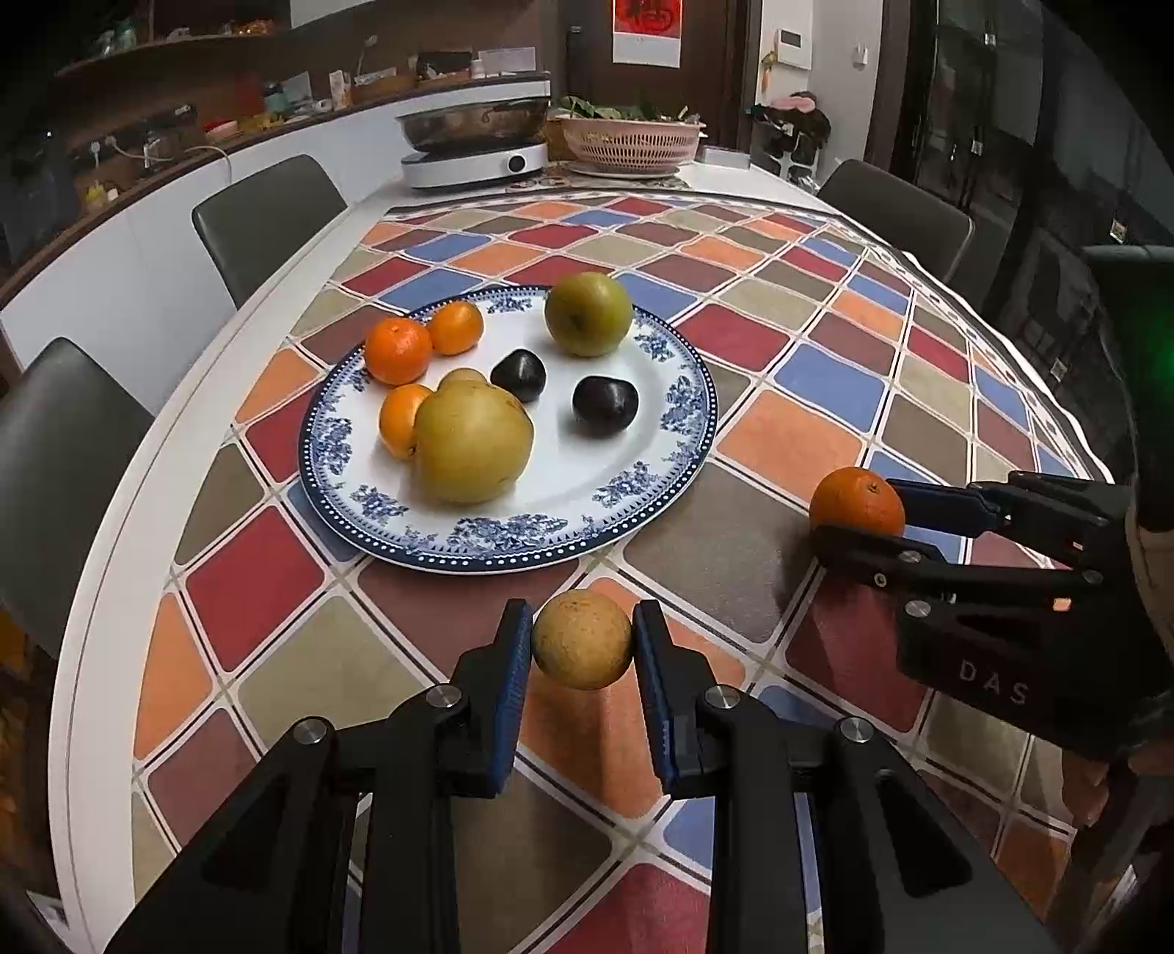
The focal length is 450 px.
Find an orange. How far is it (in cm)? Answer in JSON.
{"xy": [857, 503], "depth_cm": 14.6}
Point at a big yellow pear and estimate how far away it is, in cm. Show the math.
Position in the image: (474, 445)
Opposite edges: (431, 498), (505, 392)
Apparent size = √((505 - 431)² + (498 - 392)²) = 129 px
Physical size ≈ 5.0 cm
Distance = focal length × physical size / apparent size = 450 × 5.0 / 129 = 17.4 cm
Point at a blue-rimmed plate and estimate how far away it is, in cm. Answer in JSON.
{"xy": [665, 485], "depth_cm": 18.0}
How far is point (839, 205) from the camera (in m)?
0.615
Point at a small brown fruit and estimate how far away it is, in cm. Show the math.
Position in the image: (582, 641)
Opposite edges: (582, 588), (582, 690)
Apparent size = 690 - 588 = 102 px
Physical size ≈ 2.7 cm
Distance = focal length × physical size / apparent size = 450 × 2.7 / 102 = 11.9 cm
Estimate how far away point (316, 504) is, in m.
0.172
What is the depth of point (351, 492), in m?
0.181
